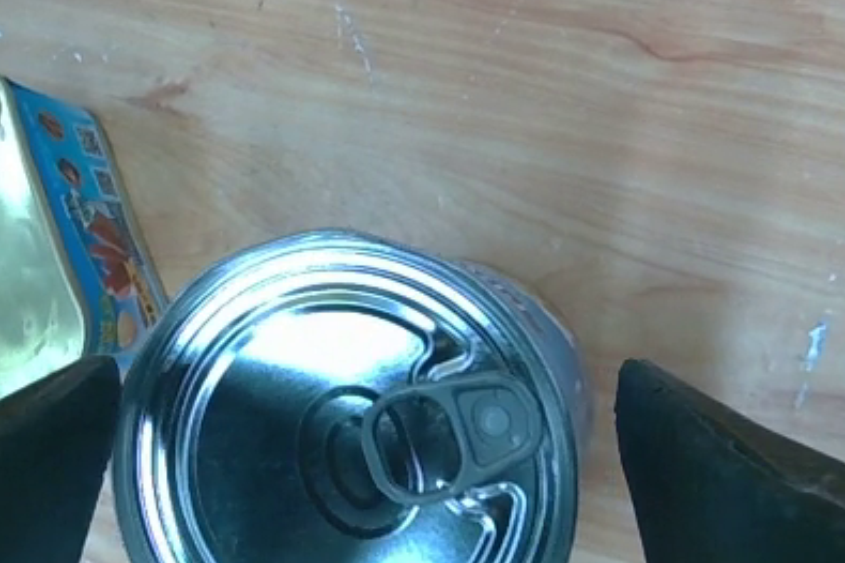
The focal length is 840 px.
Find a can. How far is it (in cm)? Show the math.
Position in the image: (356, 412)
Opposite edges: (118, 441), (576, 512)
Span in the image = √((576 - 118)² + (512 - 441)²) = 463 px
Physical span ≈ 8.2 cm
Distance = focal length · physical span / span in the image = 840 · 8.2 / 463 = 14.9 cm
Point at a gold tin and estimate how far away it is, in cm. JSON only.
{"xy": [28, 272], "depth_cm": 23.4}
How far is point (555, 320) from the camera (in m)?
0.244
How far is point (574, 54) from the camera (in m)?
0.245
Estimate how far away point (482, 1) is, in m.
0.252
